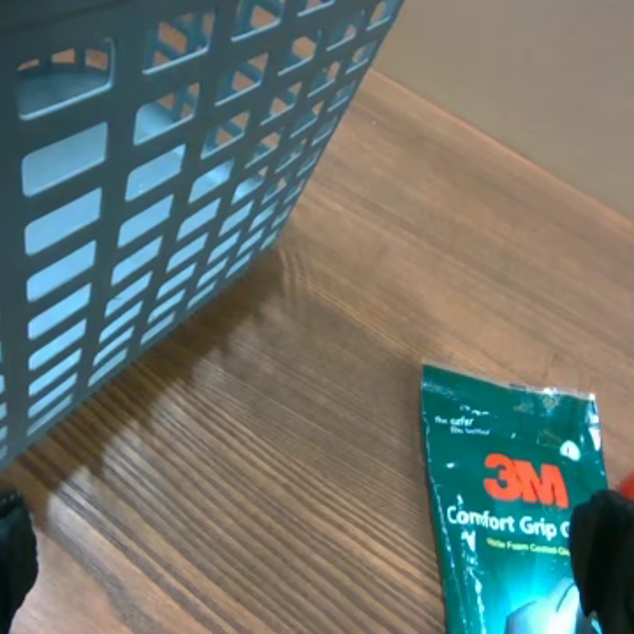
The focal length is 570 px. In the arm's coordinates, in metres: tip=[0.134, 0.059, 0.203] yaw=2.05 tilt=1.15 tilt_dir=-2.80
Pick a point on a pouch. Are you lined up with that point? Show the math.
Pouch: at (511, 511)
Going straight down, the gripper lands: below the image
Gap right in the image ≈ 0.194 m
Gap up in the image ≈ 0.094 m
Image right, in the arm's axes = (cos(yaw), sin(yaw)) = (cos(2.05), sin(2.05)) = (-0.461, 0.887)
Image up, in the arm's axes = (-sin(yaw), cos(yaw)) = (-0.887, -0.461)
Move = gap right * image right + gap up * image up = 0.194 * (-0.461, 0.887) + 0.094 * (-0.887, -0.461) = (-0.173, 0.129) m
New position = tip + move = (0.134, 0.059) + (-0.173, 0.129) = (-0.039, 0.188) m
Length of the move = sqrt((-0.173)^2 + 0.129^2) = 0.216 m
Lined up (within 0.02 m)? 0.216 >= 0.02, so no
